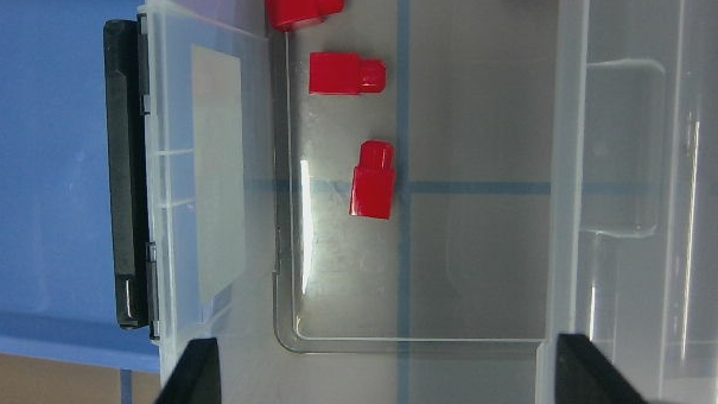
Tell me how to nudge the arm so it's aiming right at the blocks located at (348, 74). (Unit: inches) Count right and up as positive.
-0.4, 3.3
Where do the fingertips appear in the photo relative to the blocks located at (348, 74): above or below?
below
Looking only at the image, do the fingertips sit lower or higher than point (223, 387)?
higher
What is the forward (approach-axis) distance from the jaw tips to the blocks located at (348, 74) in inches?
10.3
